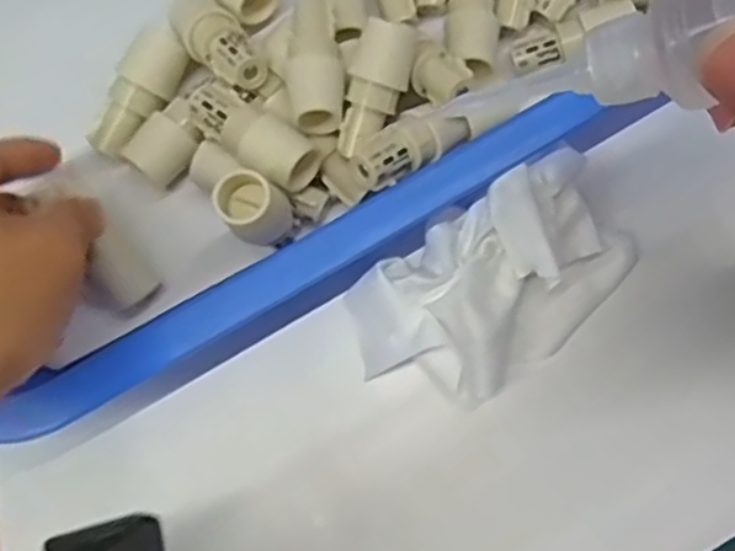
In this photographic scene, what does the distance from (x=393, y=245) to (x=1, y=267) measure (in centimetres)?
14.3

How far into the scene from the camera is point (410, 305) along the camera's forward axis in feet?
0.980

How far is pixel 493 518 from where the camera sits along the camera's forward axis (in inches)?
12.14

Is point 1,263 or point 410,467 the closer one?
point 1,263

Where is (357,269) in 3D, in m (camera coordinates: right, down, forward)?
(-0.003, -0.002, 0.320)

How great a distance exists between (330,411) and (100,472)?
90 mm

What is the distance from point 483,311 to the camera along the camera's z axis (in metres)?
0.284

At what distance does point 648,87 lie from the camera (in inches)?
6.57

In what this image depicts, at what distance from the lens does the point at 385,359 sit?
306mm

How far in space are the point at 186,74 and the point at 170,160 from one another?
0.130 feet

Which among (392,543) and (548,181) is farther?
(392,543)

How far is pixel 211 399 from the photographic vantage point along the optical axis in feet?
1.063

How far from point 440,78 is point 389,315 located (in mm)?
96

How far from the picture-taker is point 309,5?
306mm

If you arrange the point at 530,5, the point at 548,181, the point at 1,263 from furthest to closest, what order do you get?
the point at 530,5
the point at 548,181
the point at 1,263

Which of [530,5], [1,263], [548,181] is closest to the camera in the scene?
[1,263]

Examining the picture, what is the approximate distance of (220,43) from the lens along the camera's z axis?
310mm

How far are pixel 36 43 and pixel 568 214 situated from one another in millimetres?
321

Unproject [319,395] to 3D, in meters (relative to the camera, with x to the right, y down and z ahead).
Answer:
(-0.019, 0.051, 0.324)

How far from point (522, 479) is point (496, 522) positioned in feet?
0.067

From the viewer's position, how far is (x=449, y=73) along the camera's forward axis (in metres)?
0.290

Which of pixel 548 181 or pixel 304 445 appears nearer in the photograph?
pixel 548 181

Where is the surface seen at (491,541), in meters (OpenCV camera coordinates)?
(0.052, 0.110, 0.306)
